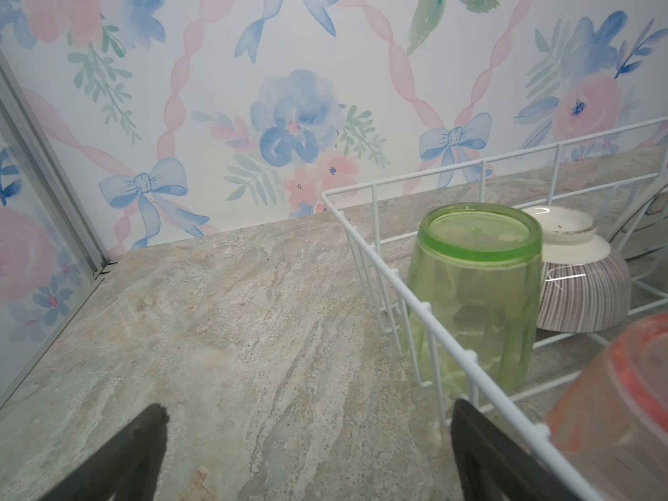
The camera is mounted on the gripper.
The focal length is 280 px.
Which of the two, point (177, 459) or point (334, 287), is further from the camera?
point (334, 287)
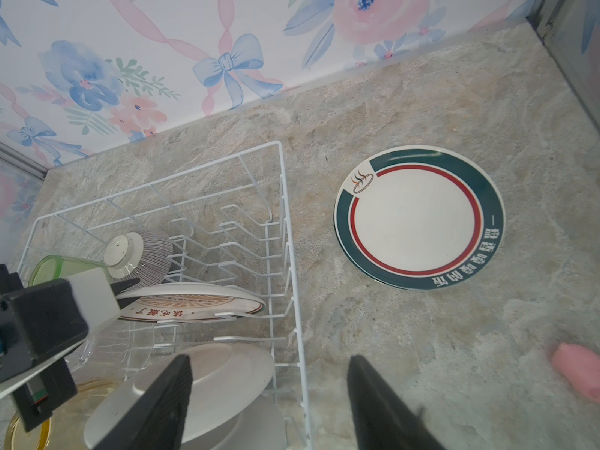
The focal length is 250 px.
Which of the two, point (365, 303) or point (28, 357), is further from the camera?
point (365, 303)
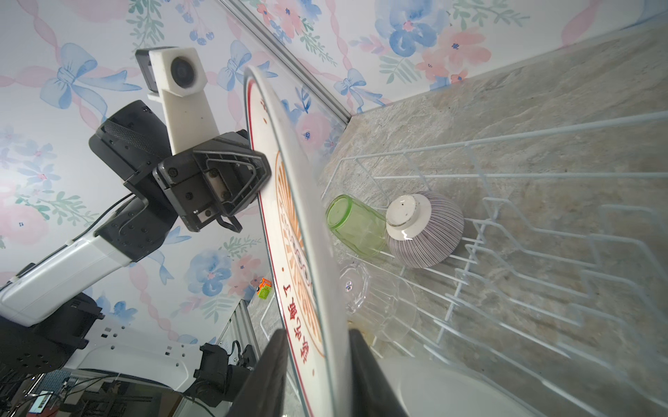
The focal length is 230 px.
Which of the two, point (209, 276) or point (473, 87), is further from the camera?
point (209, 276)
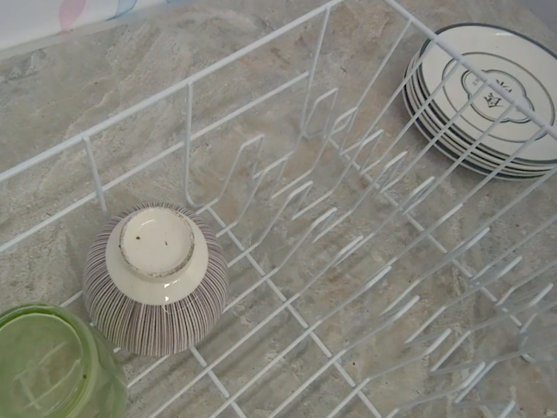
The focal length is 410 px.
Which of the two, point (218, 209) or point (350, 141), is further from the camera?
point (350, 141)
